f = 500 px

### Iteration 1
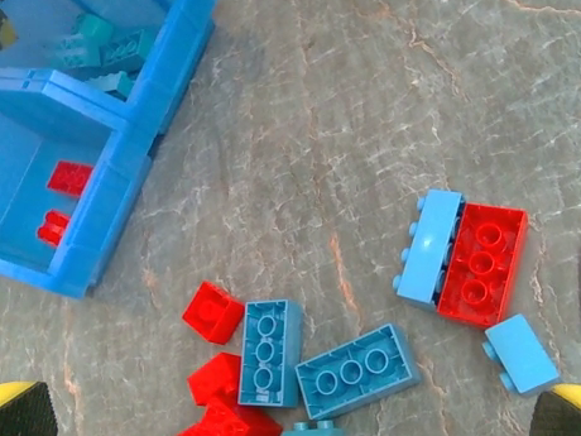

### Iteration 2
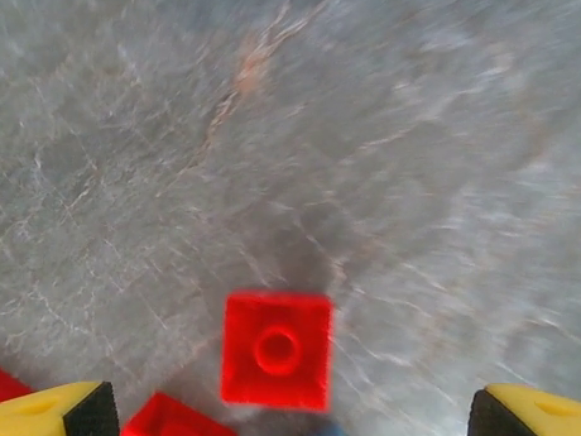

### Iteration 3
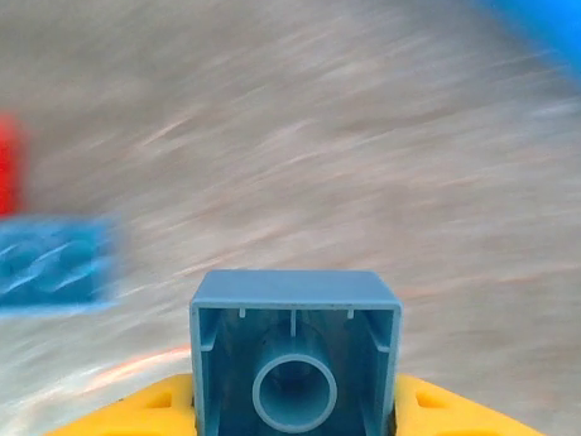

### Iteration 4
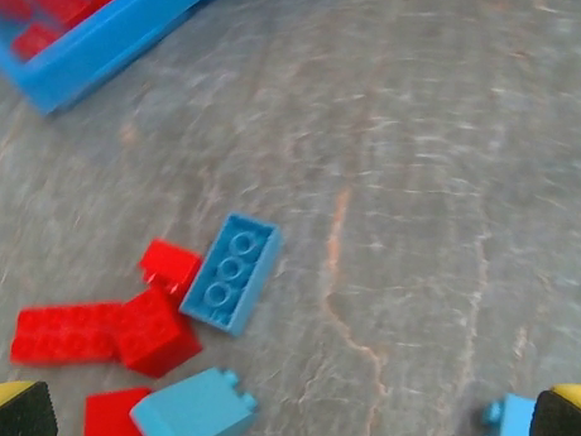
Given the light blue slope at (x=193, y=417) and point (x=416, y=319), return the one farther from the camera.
point (x=416, y=319)
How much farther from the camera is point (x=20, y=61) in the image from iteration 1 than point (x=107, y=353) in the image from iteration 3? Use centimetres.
34.8 centimeters
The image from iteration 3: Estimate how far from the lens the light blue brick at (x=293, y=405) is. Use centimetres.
7.7 centimeters
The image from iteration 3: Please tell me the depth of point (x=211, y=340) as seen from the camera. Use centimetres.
7.1 centimeters
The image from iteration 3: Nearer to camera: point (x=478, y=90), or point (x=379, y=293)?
point (x=379, y=293)
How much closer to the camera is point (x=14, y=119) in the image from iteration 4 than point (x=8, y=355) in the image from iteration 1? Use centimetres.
8.1 centimeters
